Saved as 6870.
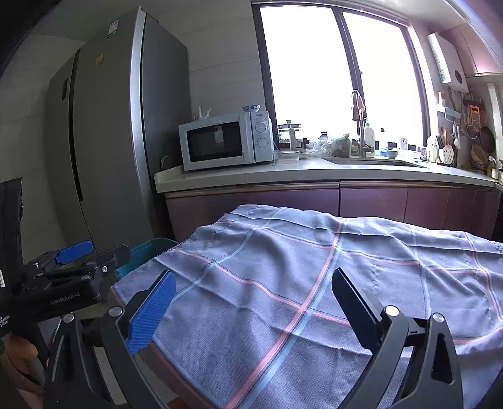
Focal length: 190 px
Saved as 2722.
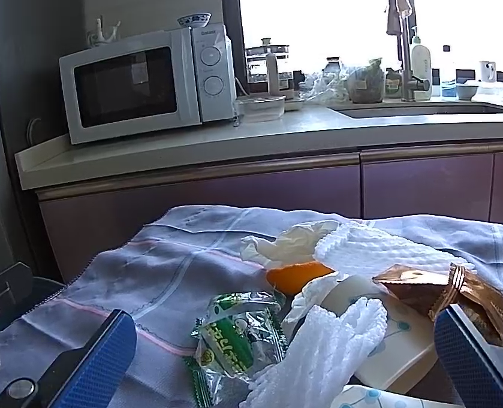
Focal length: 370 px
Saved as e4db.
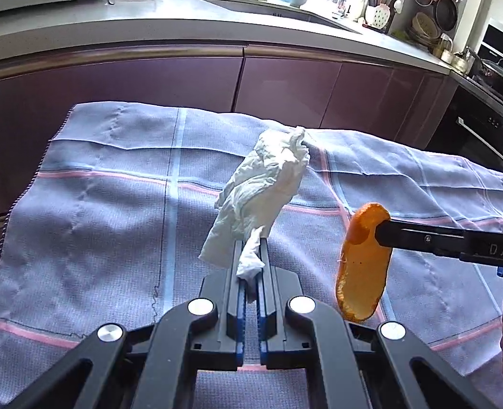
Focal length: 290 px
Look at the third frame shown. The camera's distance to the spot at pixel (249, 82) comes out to 61 cm.
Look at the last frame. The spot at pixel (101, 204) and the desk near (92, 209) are 1 cm apart.
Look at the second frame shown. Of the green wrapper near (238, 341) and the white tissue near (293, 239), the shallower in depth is the green wrapper.
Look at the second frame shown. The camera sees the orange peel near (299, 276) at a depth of 32 cm.
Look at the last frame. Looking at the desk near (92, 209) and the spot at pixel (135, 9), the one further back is the spot at pixel (135, 9).
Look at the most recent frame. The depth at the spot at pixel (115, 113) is 29 cm.
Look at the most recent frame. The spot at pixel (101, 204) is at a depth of 21 cm.
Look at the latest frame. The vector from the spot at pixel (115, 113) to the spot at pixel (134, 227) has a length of 17 cm.
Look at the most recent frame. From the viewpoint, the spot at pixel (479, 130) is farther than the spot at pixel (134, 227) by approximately 104 cm.
